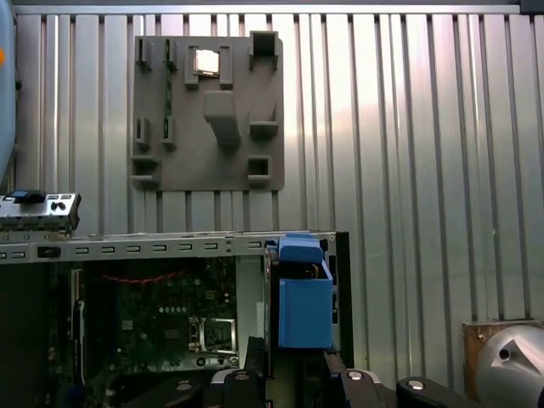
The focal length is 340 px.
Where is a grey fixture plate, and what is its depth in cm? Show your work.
Location: (199, 148)
Edge pixels: (207, 38), (208, 190)
Size in pixels = √((208 − 207)² + (190 − 38)²) = 152 px
Real size ≈ 21.2 cm
Distance from the camera = focal length × real size ÷ size in pixels = 340 × 21.2 ÷ 152 = 47.4 cm
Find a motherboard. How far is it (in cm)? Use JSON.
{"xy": [131, 320], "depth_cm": 43.3}
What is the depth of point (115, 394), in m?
0.420
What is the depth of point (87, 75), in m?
0.463
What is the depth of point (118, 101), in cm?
46.3
